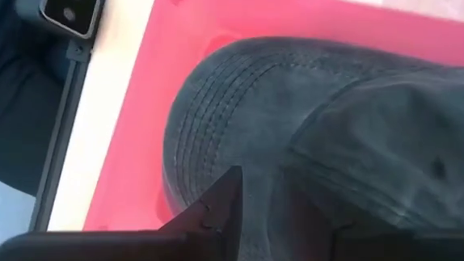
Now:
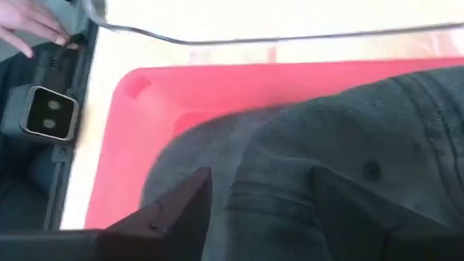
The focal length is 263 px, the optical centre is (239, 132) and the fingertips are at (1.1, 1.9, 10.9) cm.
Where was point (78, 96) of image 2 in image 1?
out of view
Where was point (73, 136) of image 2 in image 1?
[92, 35]
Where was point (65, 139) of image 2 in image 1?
[84, 36]
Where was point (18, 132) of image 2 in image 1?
[35, 16]
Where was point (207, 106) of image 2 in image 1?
[247, 26]
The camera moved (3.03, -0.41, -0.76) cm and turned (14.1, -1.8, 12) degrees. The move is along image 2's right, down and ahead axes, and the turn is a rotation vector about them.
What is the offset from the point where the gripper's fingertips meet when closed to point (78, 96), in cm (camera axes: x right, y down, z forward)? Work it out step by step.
Same point in image 1: out of view, so can't triangulate
Depth ≈ 27.2 cm
Right of the camera ≈ -16.9 cm
Down from the camera ≈ -3.8 cm
Offset = (right, down, depth) − fingertips = (-16.9, -3.8, 27.2) − (1.1, 1.9, 10.9) = (-18.0, -5.7, 16.3) cm
Between the fingers? no
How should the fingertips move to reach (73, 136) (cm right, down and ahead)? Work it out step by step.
Same point in image 1: (92, 35)
Lens distortion: small
With the camera's turn undone = (92, 35) rotated by (-14.1, 1.8, -12) degrees = (99, 133)
Disparity in x = 99 − 73 = 26 px
Pixels from centre = 99 − 239 = -140 px
Depth = (focal length × move right − pixels from centre × move ahead) ÷ disparity = (263 × 3.03 − (-140) × (-0.76)) ÷ 26 = (796.89 − 106.4) ÷ 26 = 690.49 ÷ 26 = 26.6 cm
Right of the camera ≈ -17.1 cm
Down from the camera ≈ 0.4 cm
Offset = (right, down, depth) − fingertips = (-17.1, 0.4, 26.6) − (1.1, 1.9, 10.9) = (-18.2, -1.5, 15.7) cm
Between the fingers? no
